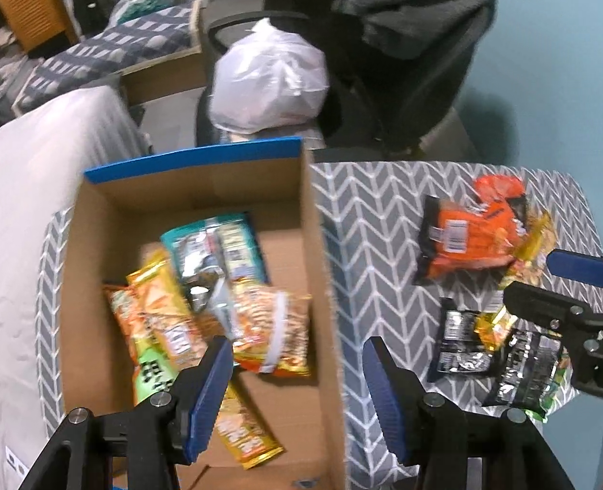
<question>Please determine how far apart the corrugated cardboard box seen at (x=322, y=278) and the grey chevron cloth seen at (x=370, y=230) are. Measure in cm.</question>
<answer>14.2 centimetres</answer>
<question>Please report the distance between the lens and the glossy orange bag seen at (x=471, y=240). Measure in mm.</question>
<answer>259 millimetres</answer>
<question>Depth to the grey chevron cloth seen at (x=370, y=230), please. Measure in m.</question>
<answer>0.333 metres</answer>
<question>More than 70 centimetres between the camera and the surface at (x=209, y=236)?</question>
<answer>no</answer>
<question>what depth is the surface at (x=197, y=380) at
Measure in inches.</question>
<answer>3.4 inches</answer>
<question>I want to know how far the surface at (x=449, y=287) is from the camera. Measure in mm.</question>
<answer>314 millimetres</answer>
